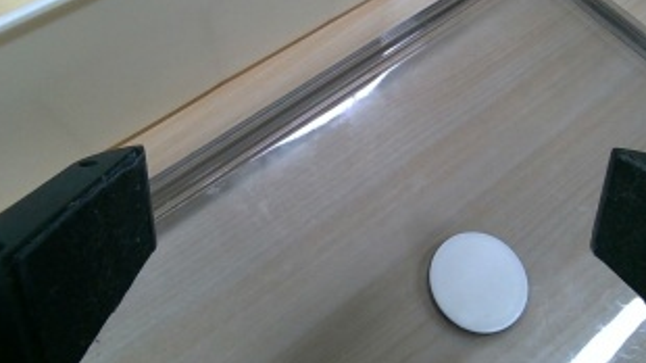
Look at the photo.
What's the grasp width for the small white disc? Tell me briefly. About 3.5 centimetres across.
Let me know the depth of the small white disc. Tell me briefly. Close to 15.7 centimetres.
